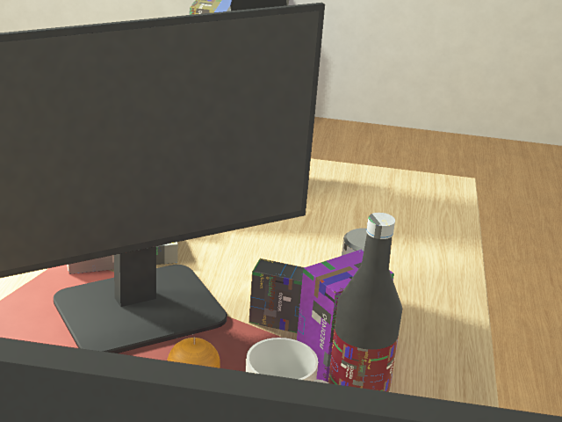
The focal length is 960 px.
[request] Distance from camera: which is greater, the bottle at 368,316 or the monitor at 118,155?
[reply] the monitor
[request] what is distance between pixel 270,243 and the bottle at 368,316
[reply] 1.7 feet
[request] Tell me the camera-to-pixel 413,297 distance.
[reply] 4.9 feet
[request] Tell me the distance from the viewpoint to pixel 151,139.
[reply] 4.2 feet
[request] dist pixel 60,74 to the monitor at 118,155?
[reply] 0.5 feet
